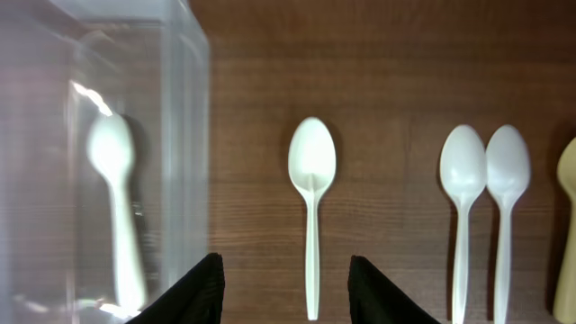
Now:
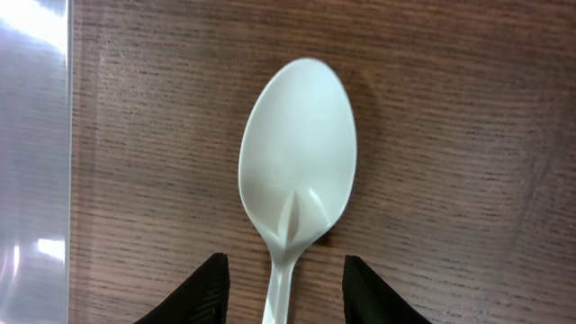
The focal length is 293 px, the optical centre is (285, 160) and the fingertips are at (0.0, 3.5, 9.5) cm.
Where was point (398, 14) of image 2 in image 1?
[340, 97]
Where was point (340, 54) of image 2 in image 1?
[321, 114]
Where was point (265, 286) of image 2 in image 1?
[305, 221]
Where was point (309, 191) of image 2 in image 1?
[318, 172]
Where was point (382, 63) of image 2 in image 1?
[338, 115]
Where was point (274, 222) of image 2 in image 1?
[306, 187]
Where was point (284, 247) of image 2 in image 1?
[312, 196]
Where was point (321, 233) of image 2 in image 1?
[326, 189]
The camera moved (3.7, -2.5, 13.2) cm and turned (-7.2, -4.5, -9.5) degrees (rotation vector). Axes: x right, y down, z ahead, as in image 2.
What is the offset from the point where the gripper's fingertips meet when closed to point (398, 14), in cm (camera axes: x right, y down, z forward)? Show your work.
In image 1: (340, 97)
Lens distortion: small
With the camera's turn undone = (340, 97) rotated by (7.2, 4.5, 9.5) degrees = (380, 68)
Shift in y = 68 - 14 = 54 px
Pixels from centre = 68 - 160 = -92 px
Depth = (focal length · move down - pixels from centre · move ahead) / shift = (293 · (-2.5) - (-92) · 13.2) / 54 = (-732.5 - (-1214.4)) / 54 = 481.9 / 54 = 8.9 cm
Right of the camera = (x - centre x) · depth / focal length = (398 - 285) · 8.9 / 293 = 3.4 cm
Down from the camera = (y - centre y) · depth / focal length = (14 - 160) · 8.9 / 293 = -4.4 cm
Offset = (right, down, depth) - fingertips = (3.4, -4.4, 8.9) - (0.0, 3.5, 9.5) = (3.4, -7.9, -0.6) cm
Is that point where the fingertips would close? no
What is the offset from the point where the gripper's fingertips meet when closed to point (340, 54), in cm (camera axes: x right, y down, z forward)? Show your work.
In image 1: (321, 114)
Lens distortion: small
With the camera's turn undone = (321, 114) rotated by (7.2, 4.5, 9.5) degrees = (356, 83)
Shift in y = 83 - 54 = 29 px
Pixels from centre = 83 - 160 = -77 px
Depth = (focal length · move down - pixels from centre · move ahead) / shift = (293 · (-2.5) - (-77) · 13.2) / 29 = (-732.5 - (-1016.4)) / 29 = 283.9 / 29 = 9.8 cm
Right of the camera = (x - centre x) · depth / focal length = (340 - 285) · 9.8 / 293 = 1.8 cm
Down from the camera = (y - centre y) · depth / focal length = (54 - 160) · 9.8 / 293 = -3.5 cm
Offset = (right, down, depth) - fingertips = (1.8, -3.5, 9.8) - (0.0, 3.5, 9.5) = (1.8, -7.0, 0.3) cm
Is that point where the fingertips would close? no
